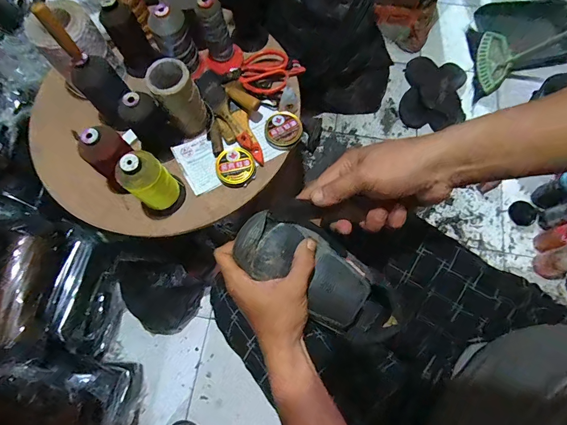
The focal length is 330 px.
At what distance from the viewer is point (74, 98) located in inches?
26.65

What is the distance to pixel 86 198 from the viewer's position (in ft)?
1.984

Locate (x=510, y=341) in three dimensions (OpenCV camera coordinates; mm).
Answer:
(255, 146, 372)

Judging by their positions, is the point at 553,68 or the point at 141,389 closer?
the point at 141,389

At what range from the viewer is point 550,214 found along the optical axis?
0.869 meters

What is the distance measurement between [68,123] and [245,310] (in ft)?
1.853

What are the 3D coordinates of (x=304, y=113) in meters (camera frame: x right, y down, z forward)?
(0.064, -0.306, 1.019)

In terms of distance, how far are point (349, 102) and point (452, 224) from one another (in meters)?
0.471

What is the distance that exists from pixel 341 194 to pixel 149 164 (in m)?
0.319

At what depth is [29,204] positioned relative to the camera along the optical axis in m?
0.727

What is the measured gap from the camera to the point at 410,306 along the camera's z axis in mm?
435

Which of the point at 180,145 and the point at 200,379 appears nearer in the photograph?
the point at 180,145

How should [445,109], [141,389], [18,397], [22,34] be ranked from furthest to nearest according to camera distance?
[445,109] > [141,389] > [22,34] > [18,397]

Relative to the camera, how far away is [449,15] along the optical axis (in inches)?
46.95

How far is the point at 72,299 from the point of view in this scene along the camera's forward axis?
0.737 metres

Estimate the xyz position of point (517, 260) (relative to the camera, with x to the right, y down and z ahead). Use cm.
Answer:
(63.1, 13.0, 89.0)

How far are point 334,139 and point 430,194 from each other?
0.751 metres

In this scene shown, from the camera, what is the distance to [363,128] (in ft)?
3.407

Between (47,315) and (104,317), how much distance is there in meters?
0.129

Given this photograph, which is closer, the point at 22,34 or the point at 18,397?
the point at 18,397

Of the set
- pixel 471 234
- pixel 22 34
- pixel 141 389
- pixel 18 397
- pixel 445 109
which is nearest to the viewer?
pixel 18 397

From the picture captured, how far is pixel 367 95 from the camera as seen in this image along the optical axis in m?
1.004

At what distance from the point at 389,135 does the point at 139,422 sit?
1.038 m
